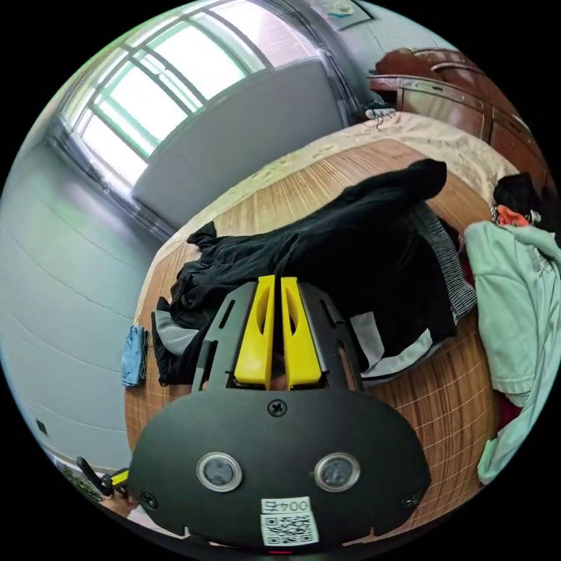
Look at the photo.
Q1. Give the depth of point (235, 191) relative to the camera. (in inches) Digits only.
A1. 33.8

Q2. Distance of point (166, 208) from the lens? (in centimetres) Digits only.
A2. 150.5

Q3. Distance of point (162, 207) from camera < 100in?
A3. yes

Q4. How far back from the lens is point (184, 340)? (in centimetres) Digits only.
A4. 38.4

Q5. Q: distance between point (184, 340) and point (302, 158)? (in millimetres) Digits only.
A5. 944

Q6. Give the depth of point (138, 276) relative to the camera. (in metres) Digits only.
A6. 1.393

